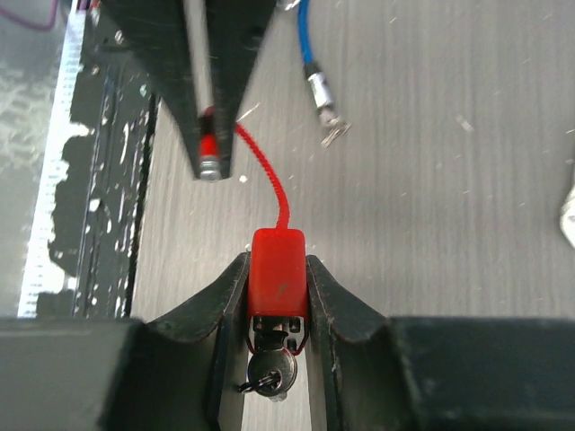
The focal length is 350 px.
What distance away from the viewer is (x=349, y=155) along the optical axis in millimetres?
417

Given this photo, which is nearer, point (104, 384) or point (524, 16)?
point (104, 384)

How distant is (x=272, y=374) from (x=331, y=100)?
0.366 metres

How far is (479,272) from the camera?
0.388m

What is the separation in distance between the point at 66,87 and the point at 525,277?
596 millimetres

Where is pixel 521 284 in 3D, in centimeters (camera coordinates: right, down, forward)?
(26.2, 7.1, 38.3)

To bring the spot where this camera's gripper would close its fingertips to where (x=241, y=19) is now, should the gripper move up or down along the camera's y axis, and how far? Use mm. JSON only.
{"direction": "up", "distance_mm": 75}

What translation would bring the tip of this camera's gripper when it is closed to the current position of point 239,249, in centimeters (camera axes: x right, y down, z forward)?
(-4.8, 1.6, 25.8)

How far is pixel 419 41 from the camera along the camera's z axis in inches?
17.11

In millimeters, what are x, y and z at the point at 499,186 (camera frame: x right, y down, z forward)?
(248, -38, 401)

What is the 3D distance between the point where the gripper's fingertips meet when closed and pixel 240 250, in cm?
26.2

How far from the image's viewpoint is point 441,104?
0.420m

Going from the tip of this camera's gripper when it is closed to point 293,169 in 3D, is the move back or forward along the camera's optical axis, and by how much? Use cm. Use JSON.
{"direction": "forward", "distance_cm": 26.9}

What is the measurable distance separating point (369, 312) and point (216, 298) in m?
0.040

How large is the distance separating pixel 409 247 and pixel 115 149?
0.371 metres

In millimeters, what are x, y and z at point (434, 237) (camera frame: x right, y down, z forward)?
(171, 20, 396)

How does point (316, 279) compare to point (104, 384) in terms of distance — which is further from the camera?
point (316, 279)

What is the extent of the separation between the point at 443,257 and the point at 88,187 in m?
0.425

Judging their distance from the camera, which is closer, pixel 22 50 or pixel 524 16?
pixel 524 16

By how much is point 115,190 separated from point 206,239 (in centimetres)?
12.9

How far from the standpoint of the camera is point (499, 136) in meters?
0.410

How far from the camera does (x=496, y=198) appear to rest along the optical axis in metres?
0.399

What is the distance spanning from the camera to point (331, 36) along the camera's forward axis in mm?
442

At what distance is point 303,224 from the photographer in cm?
40.7

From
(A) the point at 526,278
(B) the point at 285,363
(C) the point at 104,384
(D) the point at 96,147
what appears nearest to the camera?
(C) the point at 104,384

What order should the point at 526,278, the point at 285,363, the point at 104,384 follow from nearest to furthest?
the point at 104,384
the point at 285,363
the point at 526,278

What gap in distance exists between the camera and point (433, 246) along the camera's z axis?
15.55 inches
